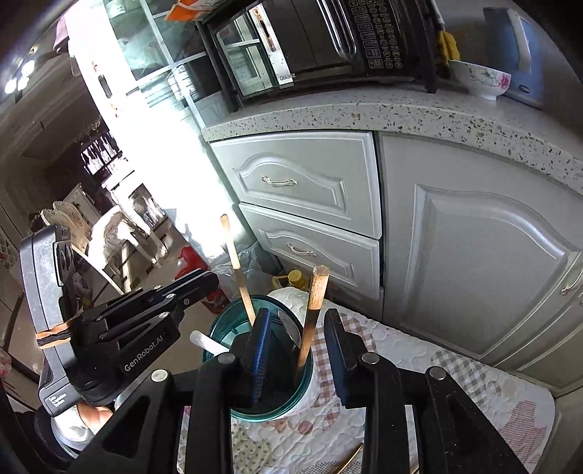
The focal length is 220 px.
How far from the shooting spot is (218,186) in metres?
0.68

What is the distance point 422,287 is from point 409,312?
137mm

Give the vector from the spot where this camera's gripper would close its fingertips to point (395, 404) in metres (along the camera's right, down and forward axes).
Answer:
(0.030, 0.008, -0.076)

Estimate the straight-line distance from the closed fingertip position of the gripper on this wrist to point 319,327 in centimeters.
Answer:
21.7

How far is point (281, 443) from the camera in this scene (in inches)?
8.98

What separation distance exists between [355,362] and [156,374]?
77 millimetres

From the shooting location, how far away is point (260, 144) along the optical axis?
0.42 meters

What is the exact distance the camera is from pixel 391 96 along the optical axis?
243mm

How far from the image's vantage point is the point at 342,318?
12.95 inches

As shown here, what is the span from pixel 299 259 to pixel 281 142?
14.93 inches

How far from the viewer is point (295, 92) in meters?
0.42

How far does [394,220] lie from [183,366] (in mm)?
1147

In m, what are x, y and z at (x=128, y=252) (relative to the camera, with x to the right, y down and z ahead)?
(-1.803, -0.070, 1.965)

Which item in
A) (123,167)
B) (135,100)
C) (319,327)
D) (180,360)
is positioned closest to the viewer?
(319,327)

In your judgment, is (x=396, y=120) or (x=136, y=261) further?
(x=136, y=261)

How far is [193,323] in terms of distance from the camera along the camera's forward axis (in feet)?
3.68

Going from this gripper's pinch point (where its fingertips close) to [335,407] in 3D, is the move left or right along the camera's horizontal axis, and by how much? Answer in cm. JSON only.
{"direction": "right", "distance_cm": 5.4}

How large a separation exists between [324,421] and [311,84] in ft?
1.92

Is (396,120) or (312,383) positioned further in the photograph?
(396,120)

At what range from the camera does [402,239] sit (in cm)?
40.4

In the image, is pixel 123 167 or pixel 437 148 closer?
pixel 437 148

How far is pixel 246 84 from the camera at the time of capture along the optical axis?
43.9 cm

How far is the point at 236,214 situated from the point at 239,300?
0.60m

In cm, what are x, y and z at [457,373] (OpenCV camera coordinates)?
(22.1, 15.5, 21.5)

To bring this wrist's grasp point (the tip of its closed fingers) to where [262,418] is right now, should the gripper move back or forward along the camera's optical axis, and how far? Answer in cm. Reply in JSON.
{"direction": "forward", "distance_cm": 3.6}

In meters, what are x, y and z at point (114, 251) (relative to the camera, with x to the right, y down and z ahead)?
(-1.372, -0.061, 1.316)

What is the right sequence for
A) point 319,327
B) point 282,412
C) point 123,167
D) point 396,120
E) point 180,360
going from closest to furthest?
point 282,412 < point 396,120 < point 319,327 < point 180,360 < point 123,167
